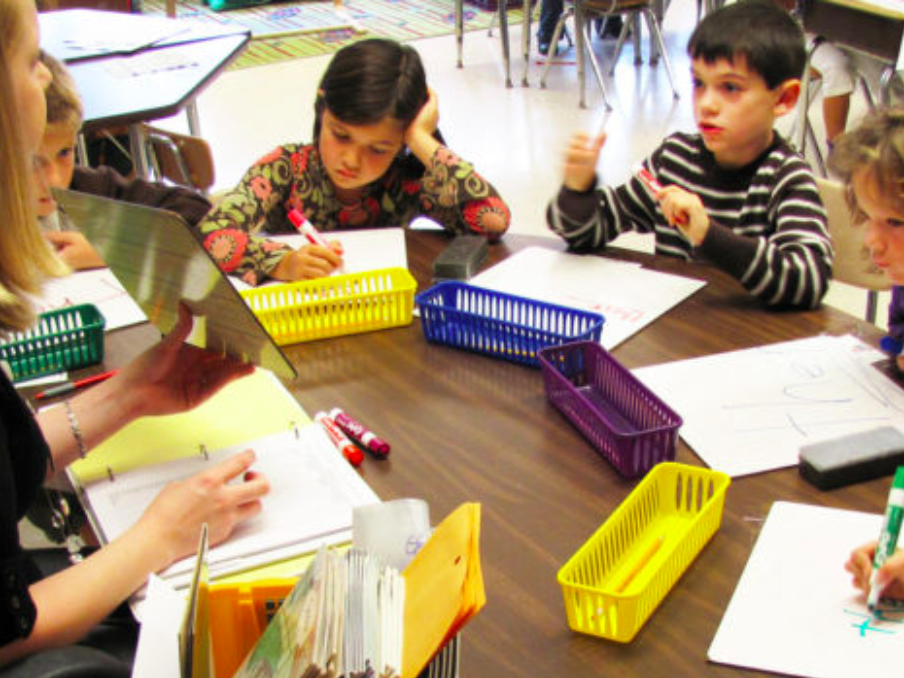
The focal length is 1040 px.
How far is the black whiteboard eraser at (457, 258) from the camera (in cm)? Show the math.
Opposite edges: (435, 259), (487, 259)
True size ≈ 8.5 cm
Size in pixels = 487 − 435 = 52 px
Depth = focal length × true size ÷ size in pixels = 1040 × 8.5 ÷ 52 = 170.0 cm
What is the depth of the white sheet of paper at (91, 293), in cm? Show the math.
Opposite edges: (42, 291), (146, 319)
True size ≈ 17.1 cm
Size in pixels = √((146 − 42)² + (319 − 291)²) = 108 px
Depth = focal length × true size ÷ size in pixels = 1040 × 17.1 ÷ 108 = 164.7 cm
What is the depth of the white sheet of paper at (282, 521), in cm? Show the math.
Opposite edges: (99, 539), (356, 473)
True size ≈ 28.4 cm
Size in pixels = √((356 − 99)² + (539 − 473)²) = 265 px
Depth = focal length × true size ÷ size in pixels = 1040 × 28.4 ÷ 265 = 111.5 cm
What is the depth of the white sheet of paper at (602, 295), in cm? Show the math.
Opposite edges: (469, 282), (704, 284)
True size ≈ 37.1 cm
Size in pixels = √((704 − 469)² + (284 − 282)²) = 235 px
Depth = focal length × true size ÷ size in pixels = 1040 × 37.1 ÷ 235 = 164.2 cm
